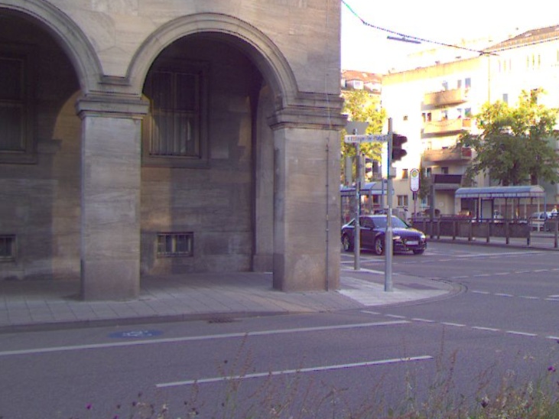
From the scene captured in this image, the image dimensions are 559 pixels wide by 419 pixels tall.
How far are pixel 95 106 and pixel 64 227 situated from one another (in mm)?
4030

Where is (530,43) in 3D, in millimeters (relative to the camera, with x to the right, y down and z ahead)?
(22462, -14393, 64698)

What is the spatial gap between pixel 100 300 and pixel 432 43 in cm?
6968

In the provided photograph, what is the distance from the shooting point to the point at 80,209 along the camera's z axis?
13725mm

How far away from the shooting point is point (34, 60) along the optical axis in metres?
16.8

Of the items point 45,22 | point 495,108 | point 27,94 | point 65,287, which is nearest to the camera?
point 45,22

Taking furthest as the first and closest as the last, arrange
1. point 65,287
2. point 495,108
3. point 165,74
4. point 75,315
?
point 495,108, point 165,74, point 65,287, point 75,315

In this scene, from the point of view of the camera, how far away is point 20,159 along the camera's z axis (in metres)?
16.7

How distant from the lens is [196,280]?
1587cm

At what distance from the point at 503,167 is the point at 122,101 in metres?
52.1

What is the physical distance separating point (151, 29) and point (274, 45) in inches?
91.2

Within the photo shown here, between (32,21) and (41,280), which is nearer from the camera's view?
(32,21)

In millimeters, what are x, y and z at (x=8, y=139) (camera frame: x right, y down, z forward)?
(-5470, -1400, 16832)

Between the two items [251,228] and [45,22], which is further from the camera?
[251,228]

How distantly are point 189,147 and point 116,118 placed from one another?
13.9 feet

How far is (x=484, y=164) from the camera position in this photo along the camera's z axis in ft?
228

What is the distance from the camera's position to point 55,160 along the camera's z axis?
17.0 metres

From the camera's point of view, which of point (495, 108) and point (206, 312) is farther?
point (495, 108)

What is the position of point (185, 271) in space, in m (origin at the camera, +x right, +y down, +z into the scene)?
(-1.99, 1.30, 17.28)

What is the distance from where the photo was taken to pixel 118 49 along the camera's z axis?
13.9m

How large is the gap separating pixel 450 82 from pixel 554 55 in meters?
12.5

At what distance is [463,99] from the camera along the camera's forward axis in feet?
235

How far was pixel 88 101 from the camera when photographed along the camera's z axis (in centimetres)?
1368
